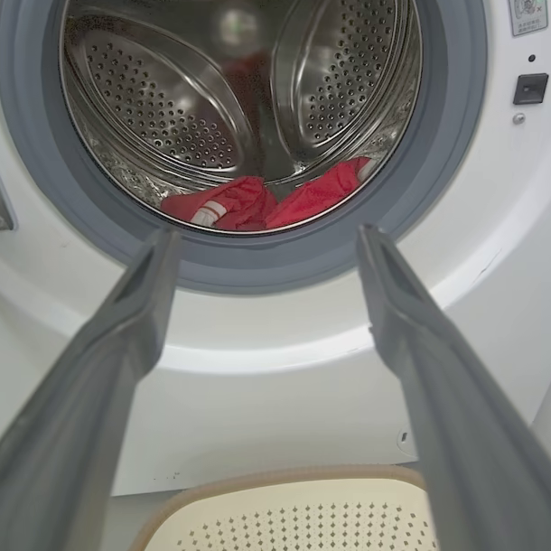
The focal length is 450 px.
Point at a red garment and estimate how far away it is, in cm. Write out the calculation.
Position in the image: (322, 192)
Edges: (265, 227), (363, 168)
Size in the image = √((363 - 265)² + (227 - 168)²) = 114 px
Physical size ≈ 12.9 cm
Depth = focal length × physical size / size in the image = 450 × 12.9 / 114 = 50.9 cm
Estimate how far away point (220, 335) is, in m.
0.436
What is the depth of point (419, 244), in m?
0.400
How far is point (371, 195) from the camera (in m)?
0.430
